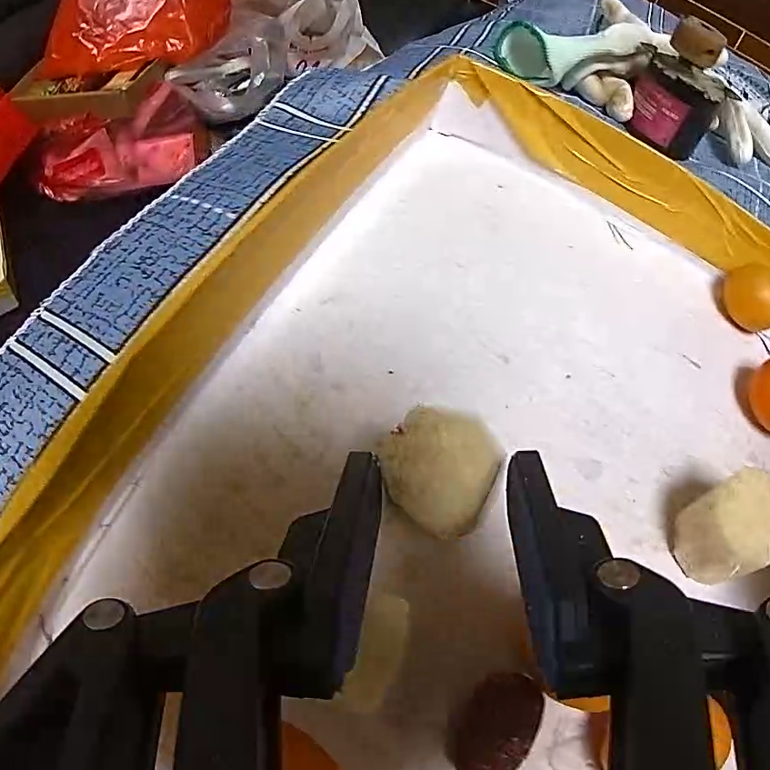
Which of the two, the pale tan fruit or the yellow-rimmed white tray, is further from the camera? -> the yellow-rimmed white tray
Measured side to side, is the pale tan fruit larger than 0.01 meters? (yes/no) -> yes
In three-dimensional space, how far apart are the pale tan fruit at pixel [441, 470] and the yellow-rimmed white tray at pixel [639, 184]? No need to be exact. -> about 0.18 meters
